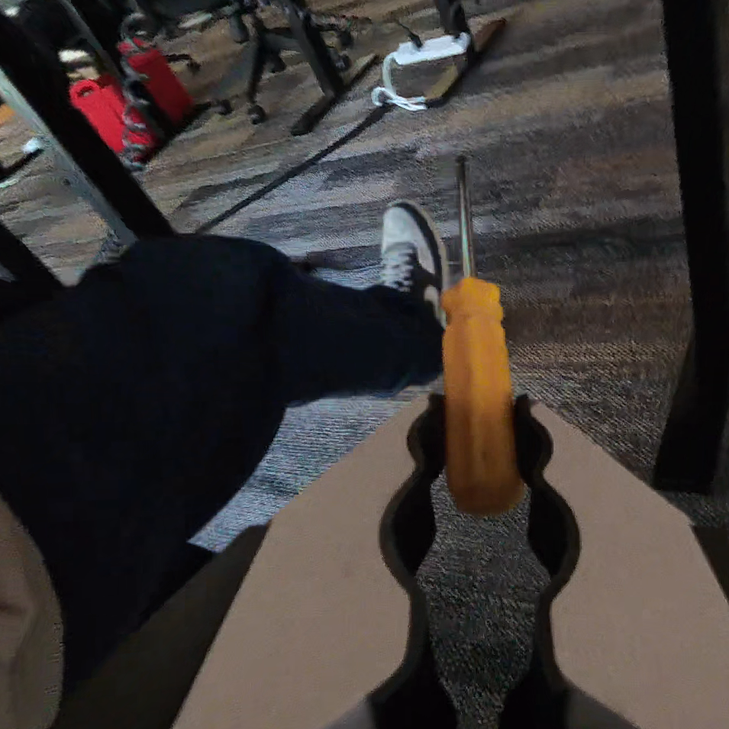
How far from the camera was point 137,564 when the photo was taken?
37.6 cm

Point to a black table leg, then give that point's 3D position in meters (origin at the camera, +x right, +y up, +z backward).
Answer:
(698, 211), at (0.394, 0.176, -0.701)

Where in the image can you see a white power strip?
(429,53)

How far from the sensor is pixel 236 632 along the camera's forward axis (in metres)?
0.077

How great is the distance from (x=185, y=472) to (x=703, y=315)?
2.248ft

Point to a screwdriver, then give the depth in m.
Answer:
(481, 410), 0.135 m

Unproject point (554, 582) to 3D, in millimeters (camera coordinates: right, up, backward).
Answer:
(26, -30, -77)

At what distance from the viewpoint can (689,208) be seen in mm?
705

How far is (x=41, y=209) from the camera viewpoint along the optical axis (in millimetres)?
3420

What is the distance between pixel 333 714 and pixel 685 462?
76.8cm

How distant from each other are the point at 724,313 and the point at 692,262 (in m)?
0.085

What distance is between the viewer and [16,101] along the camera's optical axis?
1173 mm

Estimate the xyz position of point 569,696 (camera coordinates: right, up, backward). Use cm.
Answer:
(2.3, -3.8, -6.1)

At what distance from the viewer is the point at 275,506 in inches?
41.91

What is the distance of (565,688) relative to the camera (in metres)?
0.062

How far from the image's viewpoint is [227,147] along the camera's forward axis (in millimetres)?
2783
